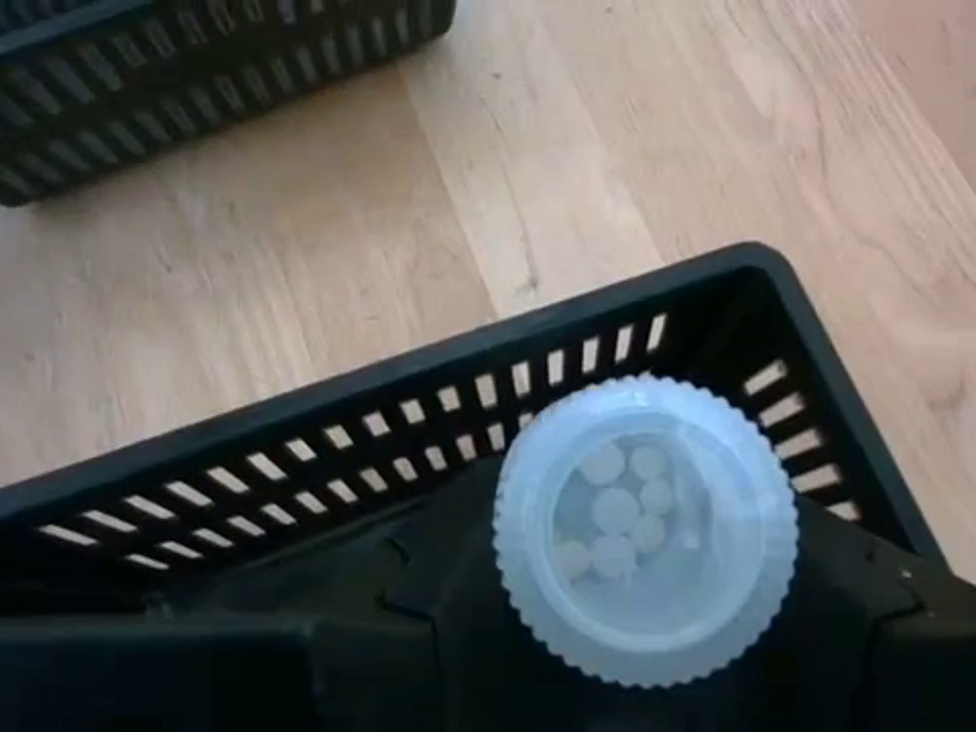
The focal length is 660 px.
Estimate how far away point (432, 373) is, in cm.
10.6
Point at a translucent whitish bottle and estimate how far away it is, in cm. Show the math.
Position in the image: (647, 529)
Endpoints: (645, 379), (645, 684)
Span in pixels = 684 - 379 = 305 px
Actual span ~ 2.9 cm
Depth = focal length * actual span / span in pixels = 660 * 2.9 / 305 = 6.3 cm
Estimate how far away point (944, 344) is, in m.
0.170
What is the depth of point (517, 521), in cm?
6.6
